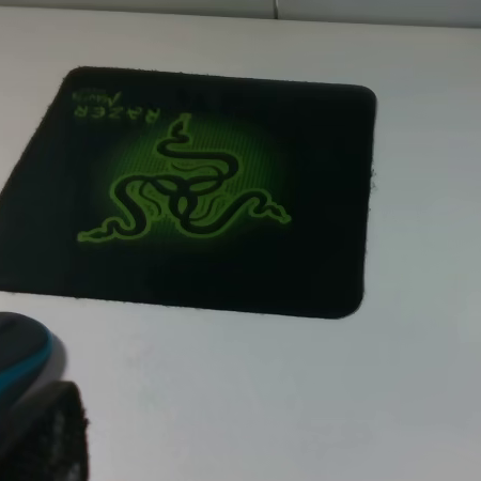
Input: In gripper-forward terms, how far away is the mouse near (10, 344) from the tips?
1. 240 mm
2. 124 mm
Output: 1.
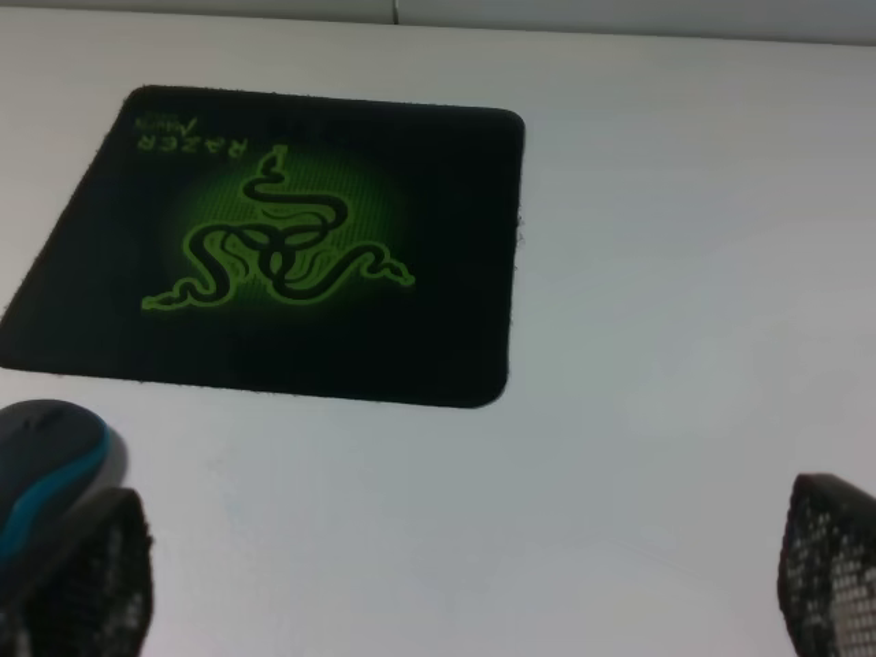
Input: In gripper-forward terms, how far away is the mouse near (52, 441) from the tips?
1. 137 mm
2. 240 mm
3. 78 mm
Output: 2.
